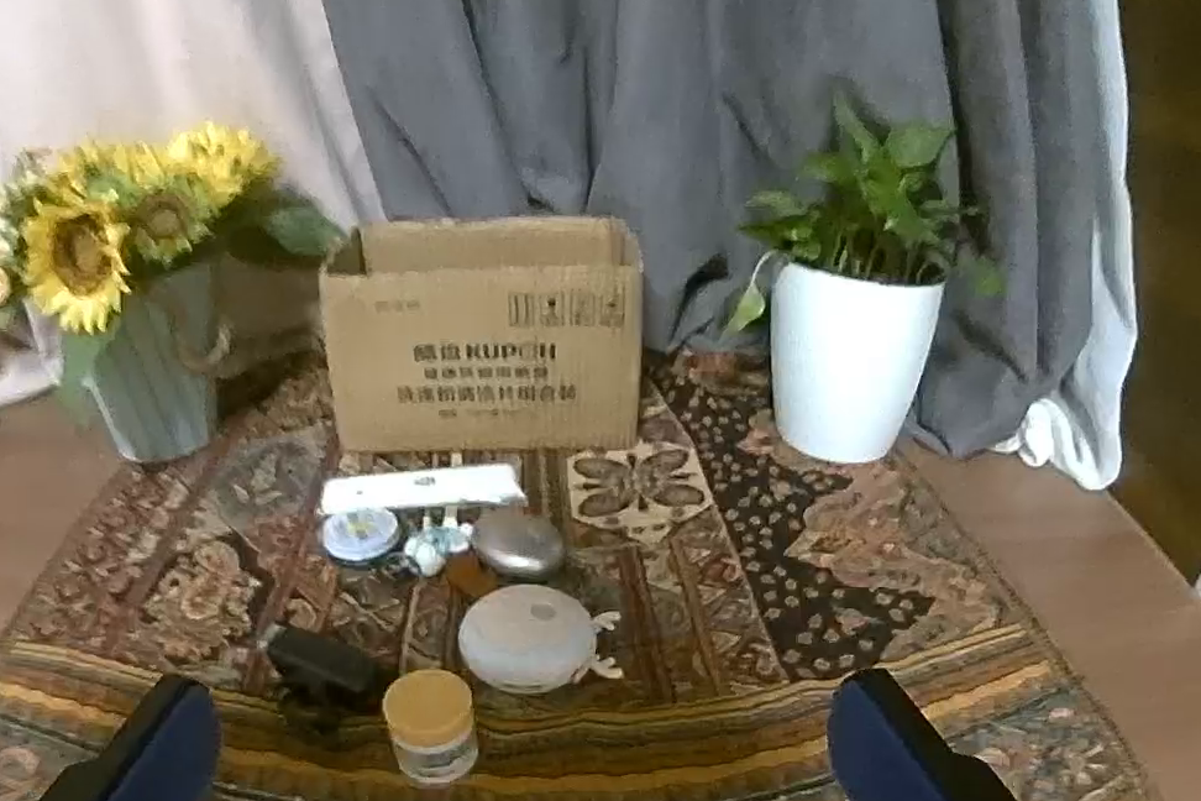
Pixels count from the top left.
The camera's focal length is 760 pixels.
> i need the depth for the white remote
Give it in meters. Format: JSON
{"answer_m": 0.529}
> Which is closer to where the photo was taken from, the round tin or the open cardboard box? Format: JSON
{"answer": "round tin"}
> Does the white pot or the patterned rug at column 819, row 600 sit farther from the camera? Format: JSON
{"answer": "white pot"}
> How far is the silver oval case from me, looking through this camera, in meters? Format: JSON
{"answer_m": 0.456}
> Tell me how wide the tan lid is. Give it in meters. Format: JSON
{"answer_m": 0.040}
